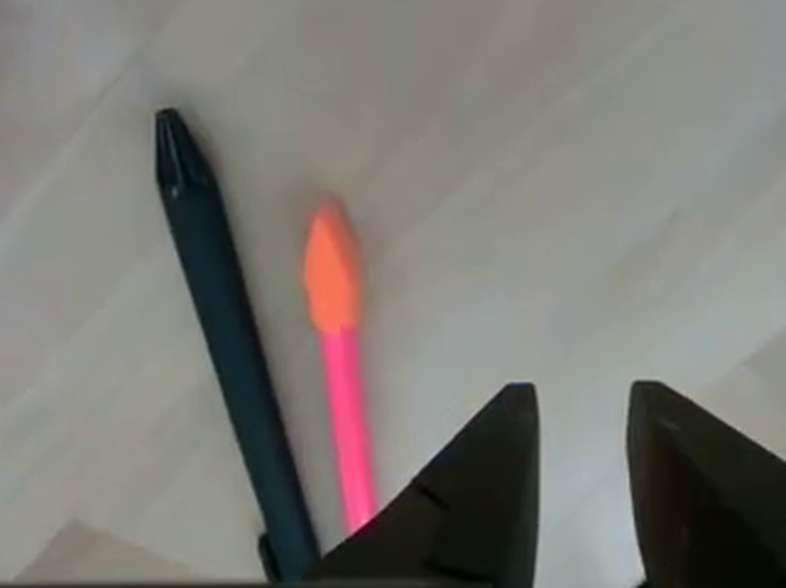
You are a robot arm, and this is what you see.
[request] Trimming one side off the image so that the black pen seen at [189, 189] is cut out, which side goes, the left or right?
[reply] left
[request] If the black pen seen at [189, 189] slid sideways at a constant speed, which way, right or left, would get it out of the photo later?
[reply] right
